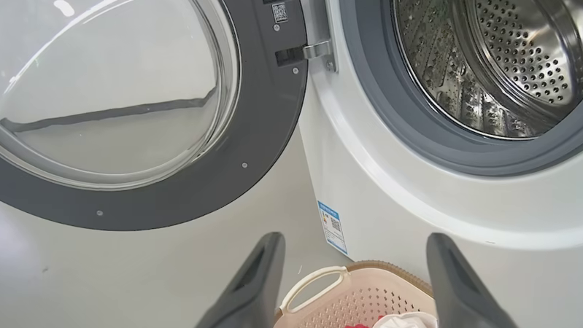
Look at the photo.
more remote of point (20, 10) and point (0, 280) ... Point (0, 280).
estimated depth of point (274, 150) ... 21.6 inches.
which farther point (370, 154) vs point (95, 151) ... Point (370, 154).
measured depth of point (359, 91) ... 19.8 inches.
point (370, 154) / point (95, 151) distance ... 14.0 inches.
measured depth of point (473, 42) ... 28.7 inches.
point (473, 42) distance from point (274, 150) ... 19.5 inches.
